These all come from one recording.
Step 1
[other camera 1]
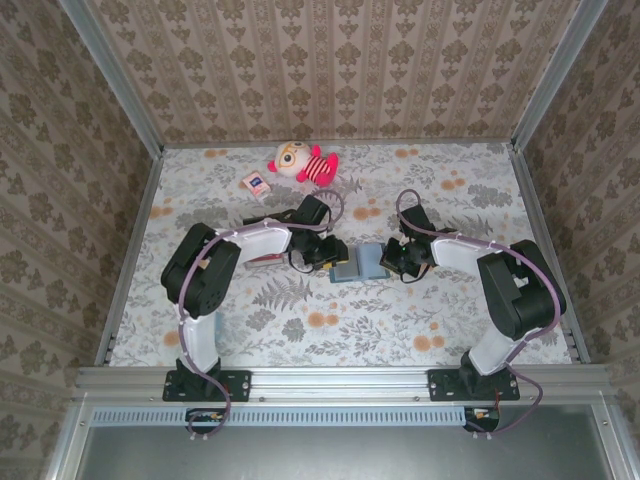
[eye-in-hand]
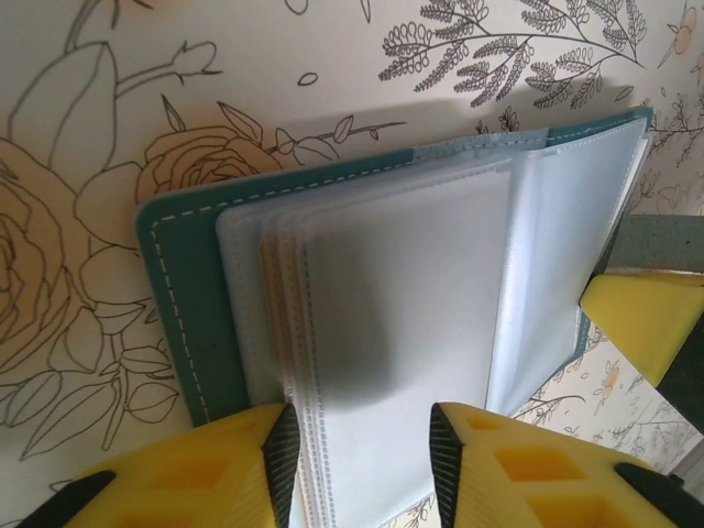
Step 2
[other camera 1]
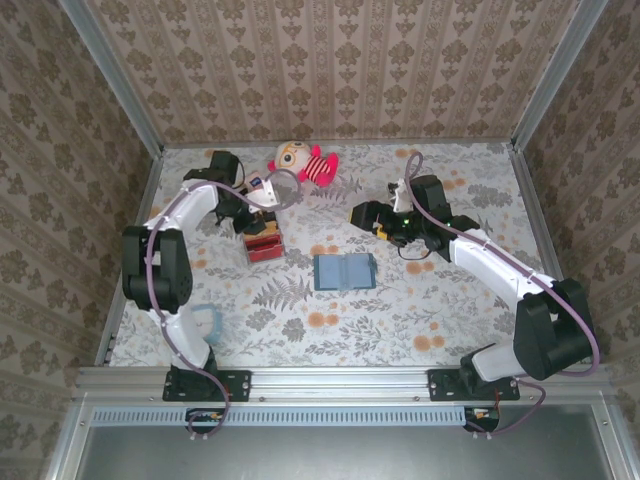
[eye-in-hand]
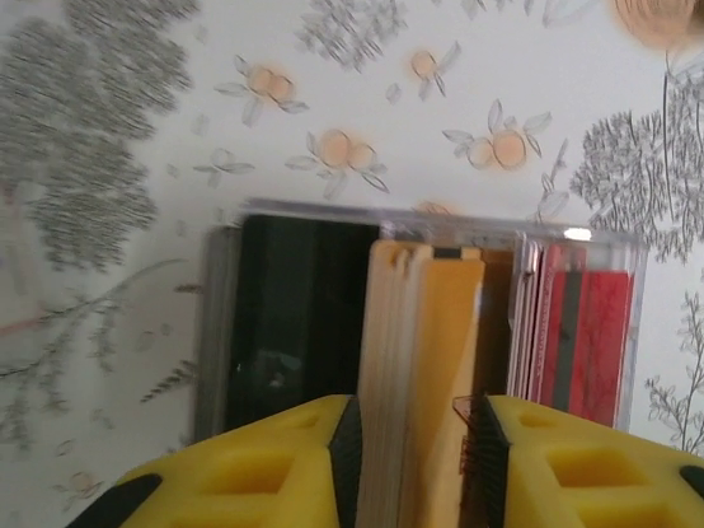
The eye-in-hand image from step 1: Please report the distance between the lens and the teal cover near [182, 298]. roughly 7.5 cm
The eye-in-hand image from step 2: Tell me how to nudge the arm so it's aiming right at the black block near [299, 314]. left 2.6 cm / up 0.9 cm
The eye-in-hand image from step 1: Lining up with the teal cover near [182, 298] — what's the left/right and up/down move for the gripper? left 3.2 cm / up 3.4 cm
